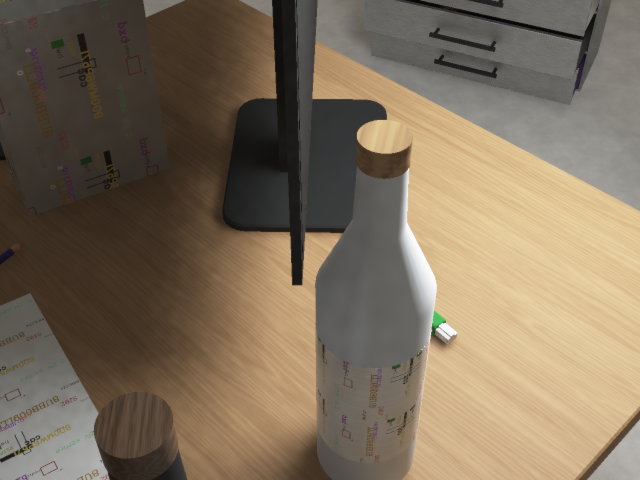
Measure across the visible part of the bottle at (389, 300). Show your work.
Actual size ≈ 7.3 cm
Opposite edges: (315, 300), (434, 300)
Size in the image = 434 - 315 = 119 px
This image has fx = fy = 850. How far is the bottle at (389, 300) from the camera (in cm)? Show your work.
Depth = focal length * actual size / size in the image = 850 * 7.3 / 119 = 52.1 cm
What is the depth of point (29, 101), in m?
0.780
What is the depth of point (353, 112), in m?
0.970
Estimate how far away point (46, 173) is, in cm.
83.6
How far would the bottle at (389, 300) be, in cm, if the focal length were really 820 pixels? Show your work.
Depth = focal length * actual size / size in the image = 820 * 7.3 / 119 = 50.3 cm
